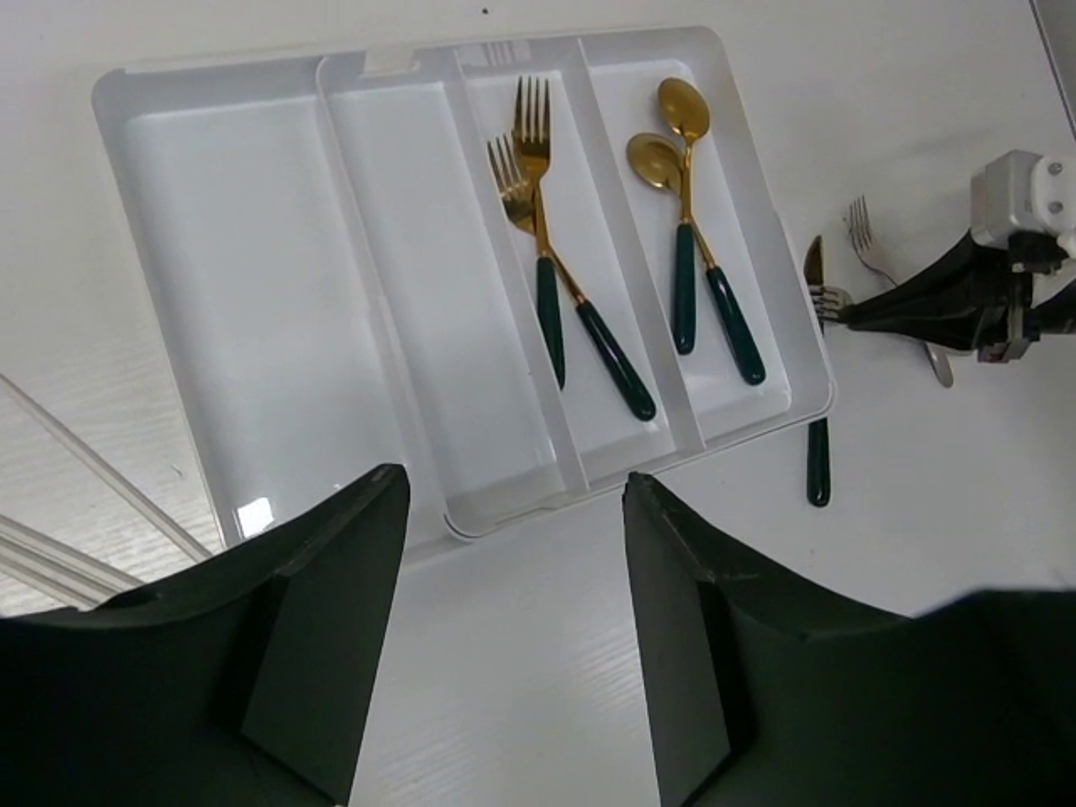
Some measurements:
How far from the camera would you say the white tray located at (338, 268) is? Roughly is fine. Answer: Approximately 37 cm.
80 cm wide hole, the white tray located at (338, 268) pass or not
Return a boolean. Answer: true
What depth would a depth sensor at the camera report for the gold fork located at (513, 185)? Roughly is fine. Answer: 40 cm from the camera.
